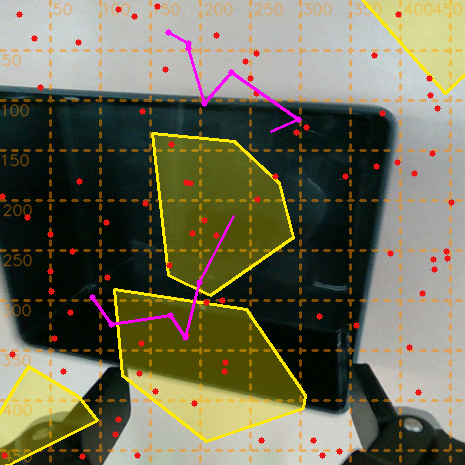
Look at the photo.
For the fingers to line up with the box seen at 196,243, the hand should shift 2.4 in left.
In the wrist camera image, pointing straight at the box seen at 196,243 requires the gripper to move up.
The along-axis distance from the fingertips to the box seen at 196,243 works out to 9.4 in.
